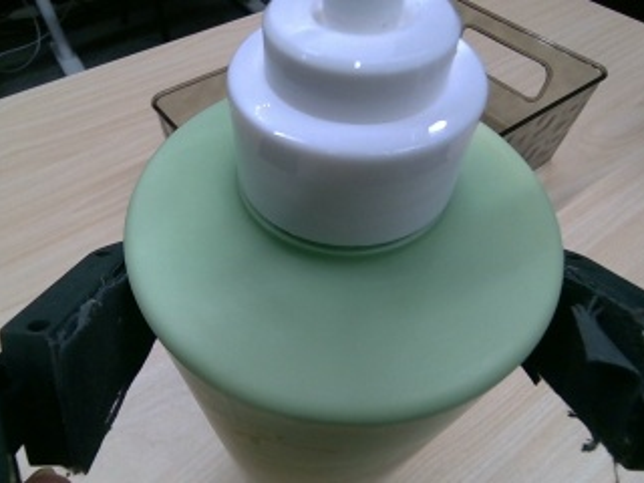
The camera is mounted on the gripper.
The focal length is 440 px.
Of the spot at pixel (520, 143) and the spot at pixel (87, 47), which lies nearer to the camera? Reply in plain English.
Of the two, the spot at pixel (520, 143) and the spot at pixel (87, 47), the one nearest the camera is the spot at pixel (520, 143).
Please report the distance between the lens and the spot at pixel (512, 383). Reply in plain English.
From the viewpoint of this photo, the spot at pixel (512, 383) is 24.8 centimeters away.
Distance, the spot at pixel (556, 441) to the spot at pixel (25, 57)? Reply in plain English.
Measured in 3D, the distance from the spot at pixel (556, 441) to the spot at pixel (25, 57) is 184.6 centimeters.
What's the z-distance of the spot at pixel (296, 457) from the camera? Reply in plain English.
The spot at pixel (296, 457) has a depth from the camera of 7.5 centimeters.
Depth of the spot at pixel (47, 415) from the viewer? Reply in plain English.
The spot at pixel (47, 415) sits 6.1 centimeters from the camera.
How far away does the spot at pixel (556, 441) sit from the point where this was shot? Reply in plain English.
The camera depth at the spot at pixel (556, 441) is 23.1 centimeters.
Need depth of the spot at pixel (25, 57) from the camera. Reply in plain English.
In this image, the depth of the spot at pixel (25, 57) is roughly 145.6 centimeters.
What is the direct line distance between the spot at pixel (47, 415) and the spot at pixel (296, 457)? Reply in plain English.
The vector from the spot at pixel (47, 415) to the spot at pixel (296, 457) has a length of 4.0 centimeters.
